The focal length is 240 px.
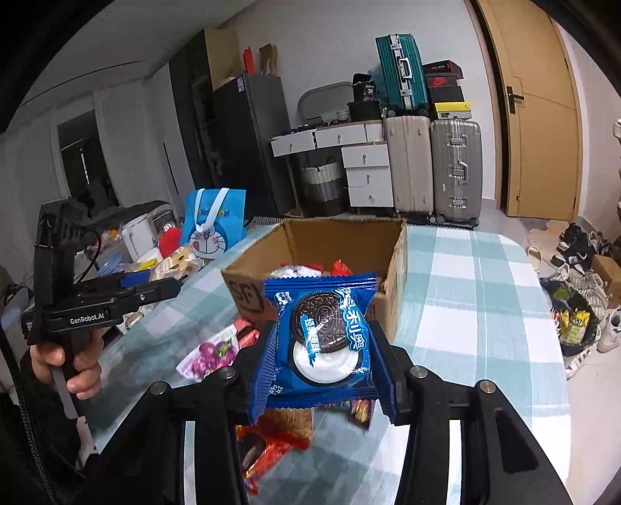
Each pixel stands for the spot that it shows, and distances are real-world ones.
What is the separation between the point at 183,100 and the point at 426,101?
2.810 metres

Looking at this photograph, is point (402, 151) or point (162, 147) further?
point (162, 147)

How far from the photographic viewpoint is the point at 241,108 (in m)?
1.812

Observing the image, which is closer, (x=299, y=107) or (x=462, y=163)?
(x=462, y=163)

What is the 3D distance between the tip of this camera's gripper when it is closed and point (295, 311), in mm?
26

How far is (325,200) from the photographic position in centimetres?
208.1

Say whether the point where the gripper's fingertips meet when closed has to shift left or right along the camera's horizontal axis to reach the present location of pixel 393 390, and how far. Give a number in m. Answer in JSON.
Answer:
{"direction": "right", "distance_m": 0.022}

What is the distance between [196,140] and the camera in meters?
2.381

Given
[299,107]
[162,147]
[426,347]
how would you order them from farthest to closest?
[162,147] > [299,107] > [426,347]

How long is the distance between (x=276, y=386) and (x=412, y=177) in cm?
183.1

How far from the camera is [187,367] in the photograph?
0.266m

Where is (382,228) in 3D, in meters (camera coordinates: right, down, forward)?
(0.091, -0.061, 0.342)

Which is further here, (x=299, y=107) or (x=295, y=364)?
(x=299, y=107)

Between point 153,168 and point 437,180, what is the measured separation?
12.338 ft

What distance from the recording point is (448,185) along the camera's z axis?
1490mm

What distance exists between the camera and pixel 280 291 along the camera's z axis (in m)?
0.123

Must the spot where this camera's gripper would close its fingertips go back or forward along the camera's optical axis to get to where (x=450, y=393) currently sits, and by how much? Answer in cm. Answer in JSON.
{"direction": "back", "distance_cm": 6.4}

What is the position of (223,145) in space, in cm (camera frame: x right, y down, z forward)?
(-106.8, -135.2, 219.9)

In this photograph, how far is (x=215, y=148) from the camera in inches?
91.04

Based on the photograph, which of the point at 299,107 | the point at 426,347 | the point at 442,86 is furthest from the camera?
the point at 299,107

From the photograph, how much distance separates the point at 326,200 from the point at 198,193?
1.497 meters

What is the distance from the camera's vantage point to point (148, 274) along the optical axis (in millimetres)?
252

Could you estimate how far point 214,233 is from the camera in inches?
28.09

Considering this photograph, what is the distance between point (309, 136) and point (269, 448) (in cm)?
206.4

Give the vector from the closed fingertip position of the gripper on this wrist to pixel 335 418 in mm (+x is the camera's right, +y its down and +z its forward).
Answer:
(14, 120, 86)

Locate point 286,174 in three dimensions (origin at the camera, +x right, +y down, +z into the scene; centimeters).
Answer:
(-35.6, -97.0, 228.6)

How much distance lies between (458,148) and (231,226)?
1.532 metres
